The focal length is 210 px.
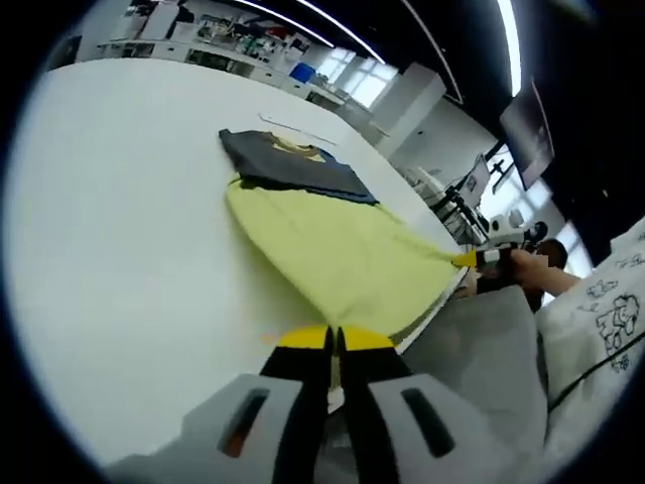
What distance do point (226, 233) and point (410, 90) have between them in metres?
5.105

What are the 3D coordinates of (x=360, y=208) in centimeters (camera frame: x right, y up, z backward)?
(5.2, 5.4, -38.6)

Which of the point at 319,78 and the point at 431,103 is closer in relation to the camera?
the point at 431,103

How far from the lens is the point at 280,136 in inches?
17.75

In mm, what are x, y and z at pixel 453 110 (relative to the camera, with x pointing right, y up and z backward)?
(3131, 3284, -4112)

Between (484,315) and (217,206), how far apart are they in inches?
17.71

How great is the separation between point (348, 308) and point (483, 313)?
29.0 centimetres

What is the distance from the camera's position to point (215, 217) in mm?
201

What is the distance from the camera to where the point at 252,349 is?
0.140 meters

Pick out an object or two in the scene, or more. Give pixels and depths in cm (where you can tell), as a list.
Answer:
- garment (333, 248): 25.4 cm
- template (297, 129): 55.9 cm
- white worktop (121, 203)

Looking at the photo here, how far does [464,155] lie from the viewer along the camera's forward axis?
13.577 feet

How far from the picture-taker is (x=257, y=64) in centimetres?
175.7

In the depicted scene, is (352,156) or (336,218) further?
(352,156)

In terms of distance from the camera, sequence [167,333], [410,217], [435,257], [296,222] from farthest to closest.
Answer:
[410,217] → [435,257] → [296,222] → [167,333]

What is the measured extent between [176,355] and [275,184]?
0.804 feet

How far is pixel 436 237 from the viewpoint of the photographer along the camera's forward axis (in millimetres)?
648

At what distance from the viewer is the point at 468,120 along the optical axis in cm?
392.5

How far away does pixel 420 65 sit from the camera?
11.041 feet
